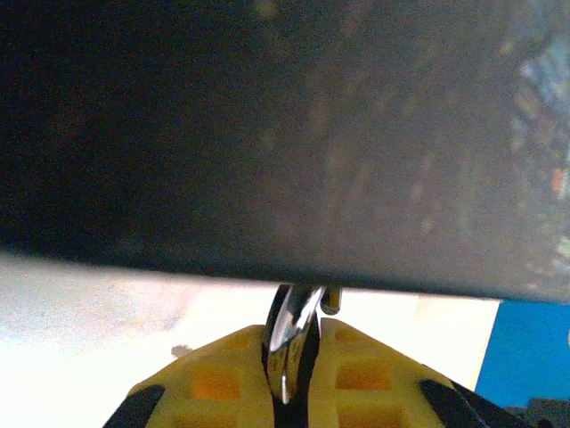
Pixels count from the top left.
how far past the surface at x=302, y=377 is the surface at x=29, y=286, depth-wise
(Unit: centimeters) Digits only.
Answer: 2.7
please estimate depth for the key at x=287, y=334
(Unit: centimeters) Digits only.
Answer: 7.0
What distance is the surface at x=18, y=279 from the camera at? (Unit: centimeters) Digits only.
Answer: 9.1
How far does the camera sit from the surface at x=426, y=360? (Unit: centimeters) Digits only.
Answer: 66.5
Find the depth of the surface at x=208, y=358. (Unit: centimeters) Digits only.
Answer: 7.3
